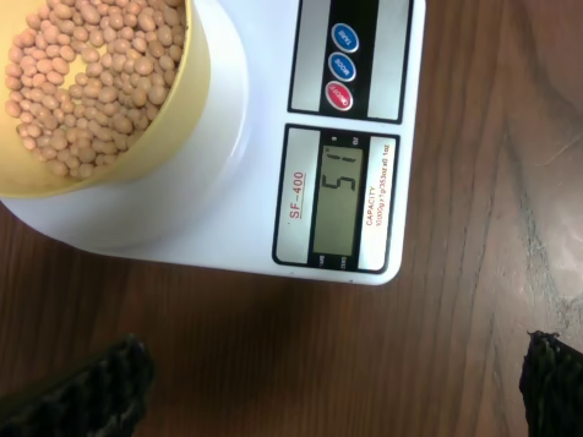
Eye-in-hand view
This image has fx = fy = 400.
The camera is 8.2 inches above the table.
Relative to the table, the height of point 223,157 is 1.3 inches.
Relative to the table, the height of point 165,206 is 1.3 inches.
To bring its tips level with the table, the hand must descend 4.4 inches.
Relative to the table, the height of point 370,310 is 0.0 inches.
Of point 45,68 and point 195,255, point 195,255 is lower.
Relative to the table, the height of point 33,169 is 2.1 inches.
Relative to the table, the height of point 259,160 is 0.8 inches.
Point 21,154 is 2.1 inches above the table.
